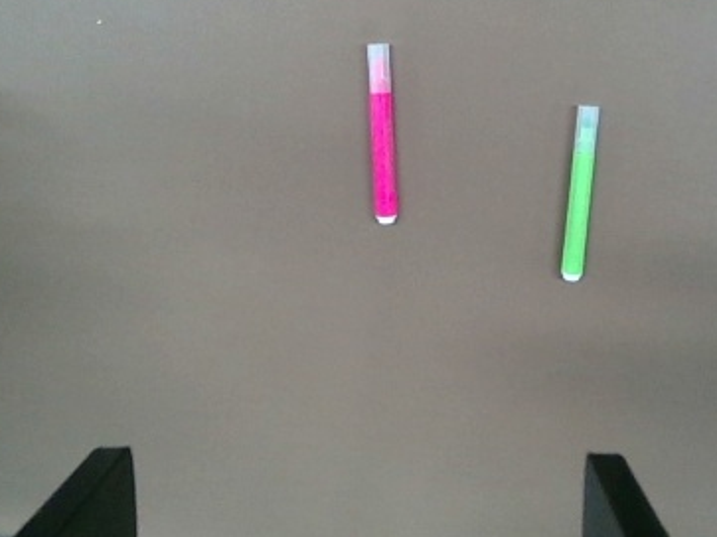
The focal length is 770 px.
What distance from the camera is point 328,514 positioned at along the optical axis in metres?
0.65

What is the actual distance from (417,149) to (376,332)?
0.15 metres

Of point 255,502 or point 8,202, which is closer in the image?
point 8,202

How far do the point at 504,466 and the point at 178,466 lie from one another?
0.866ft

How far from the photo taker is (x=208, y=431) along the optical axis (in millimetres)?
639

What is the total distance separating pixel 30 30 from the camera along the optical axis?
561mm

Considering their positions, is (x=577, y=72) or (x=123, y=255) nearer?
(x=577, y=72)

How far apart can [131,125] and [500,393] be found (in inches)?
13.75

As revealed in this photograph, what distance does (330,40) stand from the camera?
54.2 cm

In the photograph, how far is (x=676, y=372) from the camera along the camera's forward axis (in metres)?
0.59

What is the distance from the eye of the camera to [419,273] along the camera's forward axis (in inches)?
23.05

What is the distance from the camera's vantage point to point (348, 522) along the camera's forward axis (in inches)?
25.62

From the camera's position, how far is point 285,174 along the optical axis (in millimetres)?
574

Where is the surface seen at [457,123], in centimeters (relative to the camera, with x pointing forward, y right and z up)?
(55.1, 7.3, 10.7)

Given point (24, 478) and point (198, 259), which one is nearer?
point (198, 259)

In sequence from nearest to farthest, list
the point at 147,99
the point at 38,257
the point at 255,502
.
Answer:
the point at 147,99 < the point at 38,257 < the point at 255,502

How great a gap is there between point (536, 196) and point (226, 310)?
0.25m

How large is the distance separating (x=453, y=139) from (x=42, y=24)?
311 mm

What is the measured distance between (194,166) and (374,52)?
160 mm

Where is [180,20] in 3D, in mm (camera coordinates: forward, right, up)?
(549, -128, 179)

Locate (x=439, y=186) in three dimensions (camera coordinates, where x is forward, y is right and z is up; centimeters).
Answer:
(56.5, 6.1, 6.1)

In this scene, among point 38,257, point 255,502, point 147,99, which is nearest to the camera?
point 147,99

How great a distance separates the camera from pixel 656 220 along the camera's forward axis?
0.56 metres
